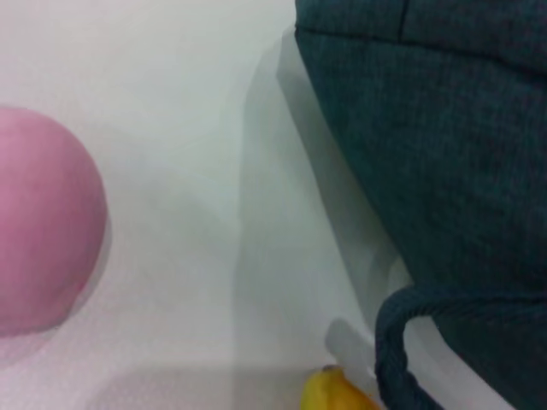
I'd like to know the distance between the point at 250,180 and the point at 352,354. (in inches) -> 3.8 inches
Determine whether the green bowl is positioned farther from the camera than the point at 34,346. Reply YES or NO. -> I can't spot any green bowl.
